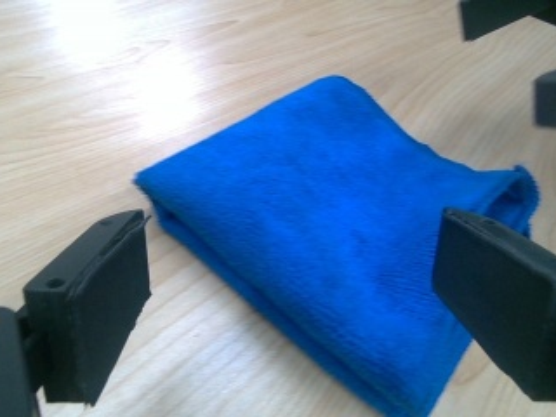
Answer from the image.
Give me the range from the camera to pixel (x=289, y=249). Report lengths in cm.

14.4 centimeters.

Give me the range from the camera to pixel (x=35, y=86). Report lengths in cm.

22.9 centimeters.

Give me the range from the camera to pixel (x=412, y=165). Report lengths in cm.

21.4 centimeters.

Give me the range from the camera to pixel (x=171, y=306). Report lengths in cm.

15.3 centimeters.

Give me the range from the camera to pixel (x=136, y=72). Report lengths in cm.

25.5 centimeters.

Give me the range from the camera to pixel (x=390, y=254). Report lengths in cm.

17.3 centimeters.

